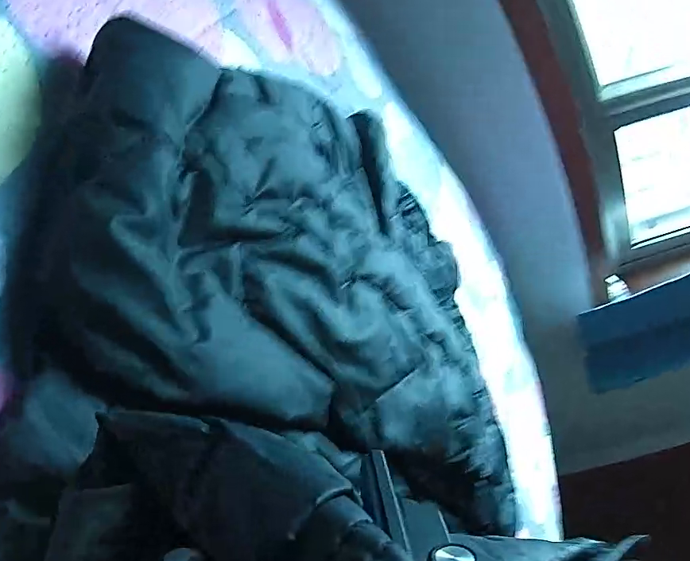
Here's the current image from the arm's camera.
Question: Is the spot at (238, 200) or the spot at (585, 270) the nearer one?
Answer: The spot at (238, 200) sits closer.

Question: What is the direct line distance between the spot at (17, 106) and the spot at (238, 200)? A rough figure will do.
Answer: It comes to 10cm.

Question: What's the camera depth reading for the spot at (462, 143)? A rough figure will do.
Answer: Looks like 85cm.

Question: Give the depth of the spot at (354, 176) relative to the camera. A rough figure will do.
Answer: The depth is 36cm.

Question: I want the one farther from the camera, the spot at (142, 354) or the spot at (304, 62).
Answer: The spot at (304, 62) is the more distant one.

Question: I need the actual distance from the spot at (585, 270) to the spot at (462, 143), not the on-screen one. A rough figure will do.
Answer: I'd say 54cm.

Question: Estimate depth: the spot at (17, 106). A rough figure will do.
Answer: Approximately 14cm.

